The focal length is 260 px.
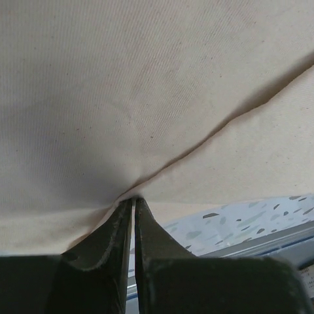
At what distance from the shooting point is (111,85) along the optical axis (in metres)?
0.086

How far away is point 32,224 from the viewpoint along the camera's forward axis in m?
0.136

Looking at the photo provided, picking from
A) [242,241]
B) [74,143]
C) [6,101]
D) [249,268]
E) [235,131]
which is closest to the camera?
[249,268]

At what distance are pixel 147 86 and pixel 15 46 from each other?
0.139ft

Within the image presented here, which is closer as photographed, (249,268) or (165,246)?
(249,268)

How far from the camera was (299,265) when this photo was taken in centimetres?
86.8

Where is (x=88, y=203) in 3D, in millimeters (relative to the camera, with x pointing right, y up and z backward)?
(-37, -25, -136)

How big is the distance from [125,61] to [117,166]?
5.2 centimetres

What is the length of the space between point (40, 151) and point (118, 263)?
0.172 ft

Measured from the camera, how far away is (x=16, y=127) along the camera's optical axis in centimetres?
8.6

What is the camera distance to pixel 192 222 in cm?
21.9

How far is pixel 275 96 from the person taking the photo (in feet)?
0.378

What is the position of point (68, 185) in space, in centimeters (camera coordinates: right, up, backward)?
(-4.2, -1.3, -11.8)

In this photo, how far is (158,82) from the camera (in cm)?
9.0

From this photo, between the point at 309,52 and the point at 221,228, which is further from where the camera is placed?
the point at 221,228

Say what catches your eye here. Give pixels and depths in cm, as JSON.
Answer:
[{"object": "sheet", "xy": [131, 98], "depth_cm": 9.2}]

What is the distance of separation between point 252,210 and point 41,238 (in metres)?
0.190

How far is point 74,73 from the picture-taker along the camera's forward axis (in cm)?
7.8
